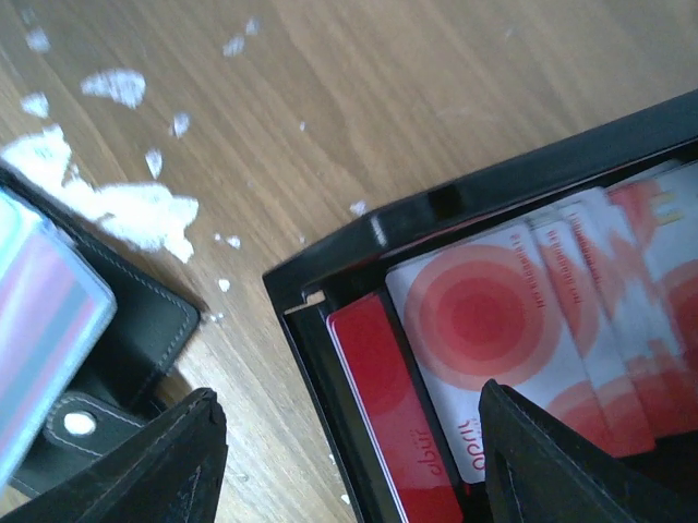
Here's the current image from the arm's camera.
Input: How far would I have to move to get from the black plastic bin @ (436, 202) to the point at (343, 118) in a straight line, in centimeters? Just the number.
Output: 9.4
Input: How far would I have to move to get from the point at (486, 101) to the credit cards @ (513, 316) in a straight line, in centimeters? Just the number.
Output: 8.5
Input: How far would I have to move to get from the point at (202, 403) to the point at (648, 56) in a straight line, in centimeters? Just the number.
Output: 19.9
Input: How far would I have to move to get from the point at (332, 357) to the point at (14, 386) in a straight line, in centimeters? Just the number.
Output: 12.1
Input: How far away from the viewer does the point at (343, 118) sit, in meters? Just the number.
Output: 0.171
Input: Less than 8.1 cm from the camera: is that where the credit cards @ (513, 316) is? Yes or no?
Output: No.
